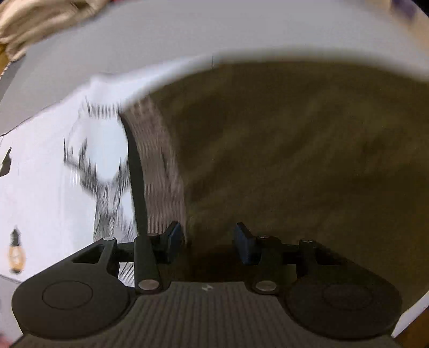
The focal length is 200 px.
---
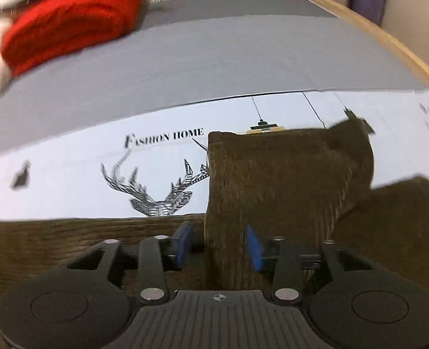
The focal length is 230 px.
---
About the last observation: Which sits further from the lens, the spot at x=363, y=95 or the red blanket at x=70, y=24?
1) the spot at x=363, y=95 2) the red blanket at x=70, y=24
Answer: 2)
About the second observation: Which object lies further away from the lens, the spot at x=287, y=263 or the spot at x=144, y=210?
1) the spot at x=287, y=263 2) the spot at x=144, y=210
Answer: 2)
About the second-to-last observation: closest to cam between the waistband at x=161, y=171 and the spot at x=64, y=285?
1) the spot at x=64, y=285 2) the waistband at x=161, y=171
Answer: 1)
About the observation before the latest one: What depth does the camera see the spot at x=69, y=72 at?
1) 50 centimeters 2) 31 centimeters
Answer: 2)
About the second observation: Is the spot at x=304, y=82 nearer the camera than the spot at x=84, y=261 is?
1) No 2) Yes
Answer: 1)
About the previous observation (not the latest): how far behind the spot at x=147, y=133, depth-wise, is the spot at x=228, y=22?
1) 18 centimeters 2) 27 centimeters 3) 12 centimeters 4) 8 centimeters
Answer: 4)
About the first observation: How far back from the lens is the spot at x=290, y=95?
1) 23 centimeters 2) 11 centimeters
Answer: 1)
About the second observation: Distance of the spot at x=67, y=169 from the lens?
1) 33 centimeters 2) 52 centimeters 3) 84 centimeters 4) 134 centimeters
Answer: 1)
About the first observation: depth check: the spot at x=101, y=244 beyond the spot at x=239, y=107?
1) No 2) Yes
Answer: 1)
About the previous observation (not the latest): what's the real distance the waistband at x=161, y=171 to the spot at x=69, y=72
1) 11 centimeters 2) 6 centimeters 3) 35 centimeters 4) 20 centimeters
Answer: 3)
